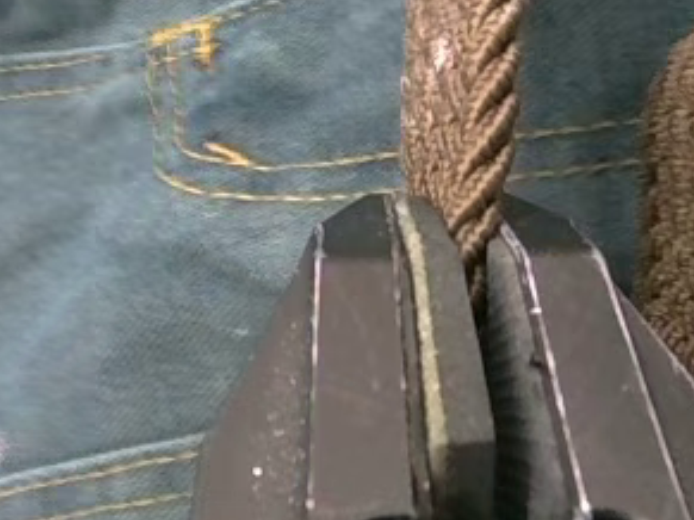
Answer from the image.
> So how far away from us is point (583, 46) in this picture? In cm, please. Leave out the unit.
12.5
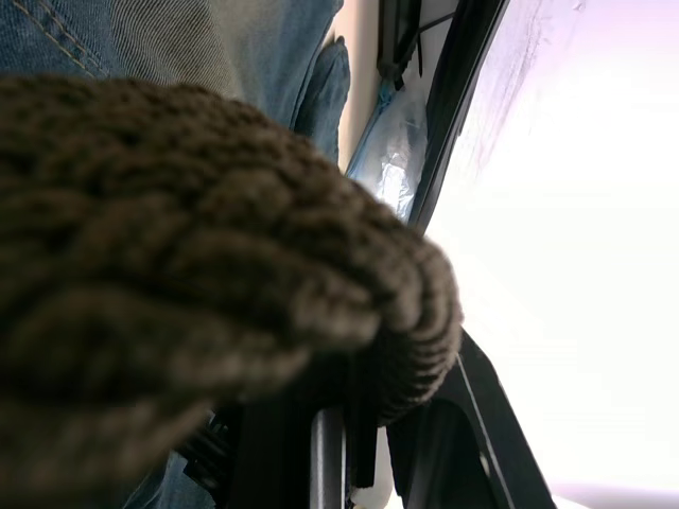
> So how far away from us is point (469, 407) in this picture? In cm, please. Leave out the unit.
5.9
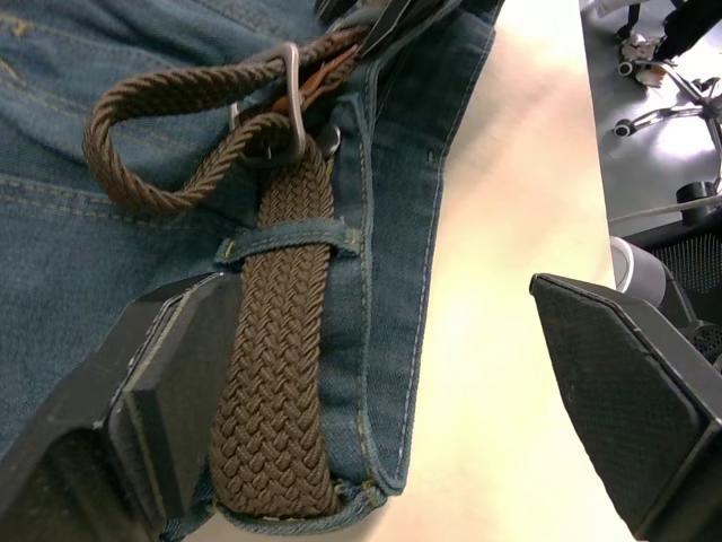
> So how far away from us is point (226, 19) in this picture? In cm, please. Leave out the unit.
20.4
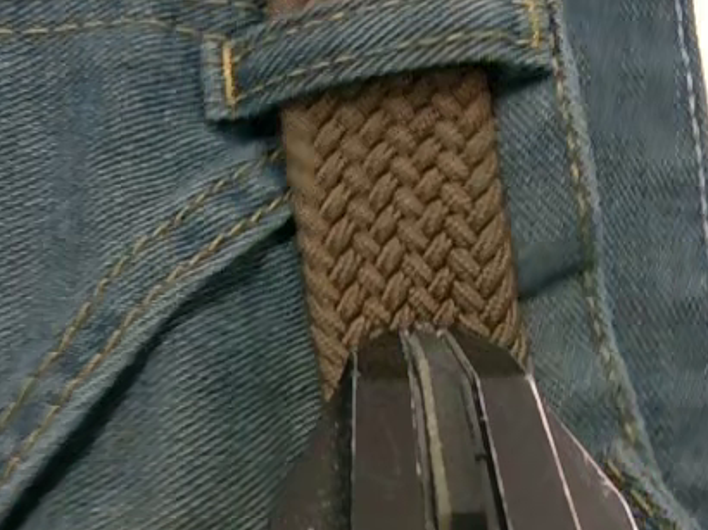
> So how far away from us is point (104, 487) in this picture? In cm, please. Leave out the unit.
8.6
